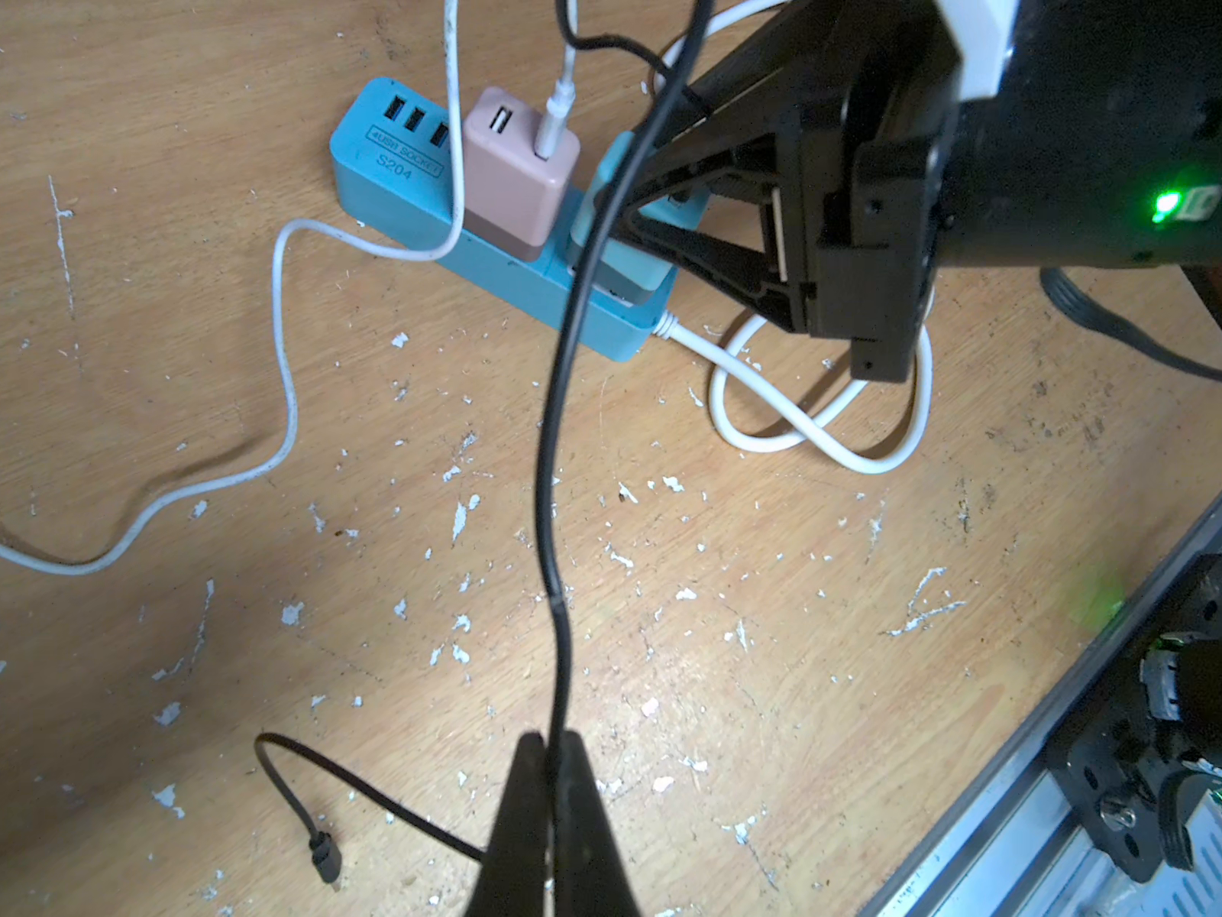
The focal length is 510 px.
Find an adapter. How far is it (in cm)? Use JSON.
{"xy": [514, 183], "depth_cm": 18.6}
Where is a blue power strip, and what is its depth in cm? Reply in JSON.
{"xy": [392, 154], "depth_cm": 21.5}
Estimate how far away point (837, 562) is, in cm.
26.4
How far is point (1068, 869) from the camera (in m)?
0.259
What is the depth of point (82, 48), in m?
0.226
